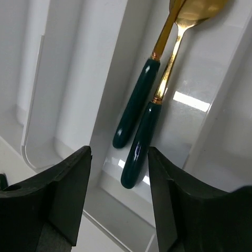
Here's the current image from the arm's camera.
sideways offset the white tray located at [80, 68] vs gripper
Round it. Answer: 4cm left
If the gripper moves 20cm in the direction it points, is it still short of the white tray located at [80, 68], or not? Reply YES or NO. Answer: NO
